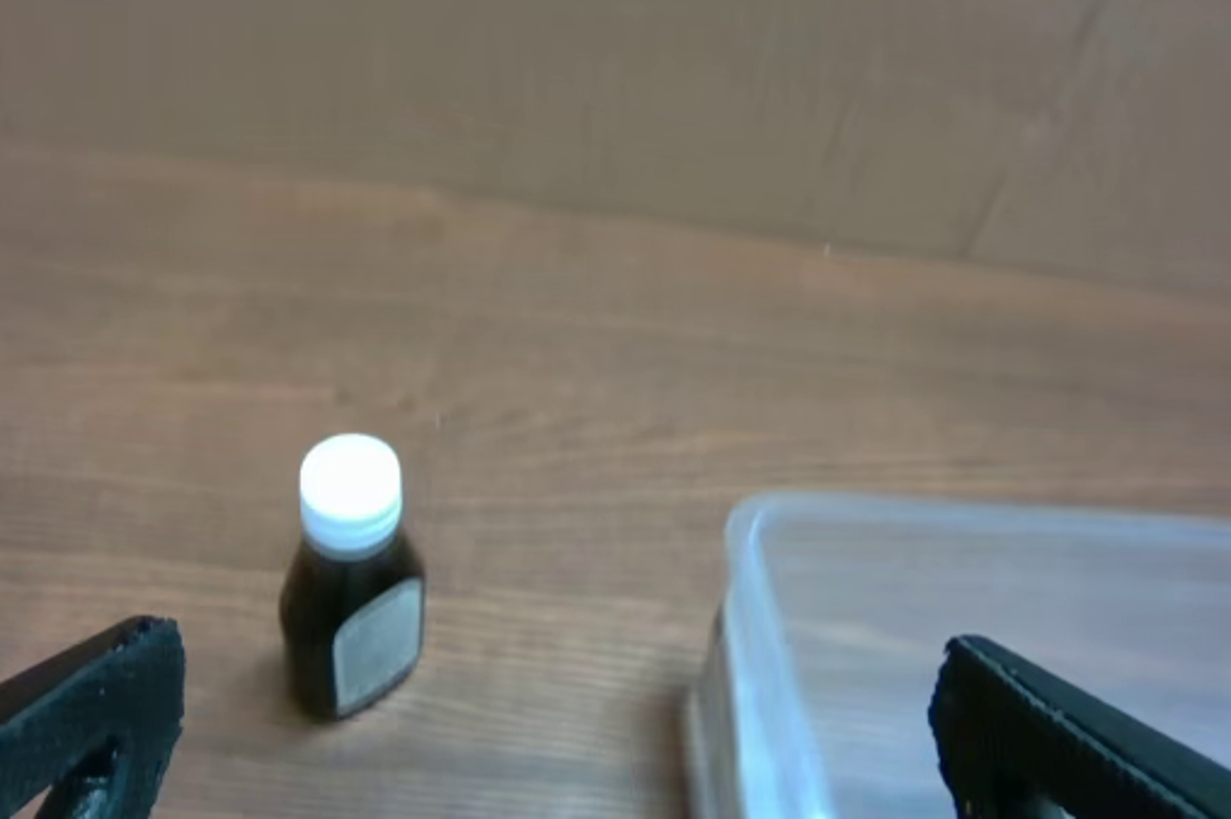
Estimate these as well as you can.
Q: Could you tell me whether the bottle at (350, 609) would fit into a gap 80 mm wide?
A) Yes B) No
A: A
Q: Tell me how far into the scene the bottle at (350, 609) sits, measured from the camera.
A) 500 mm B) 247 mm C) 1011 mm
A: B
Q: What's the spatial distance between the container at (1164, 609) and the bottle at (350, 609)?
A) 312 mm B) 943 mm C) 542 mm D) 1641 mm
A: A
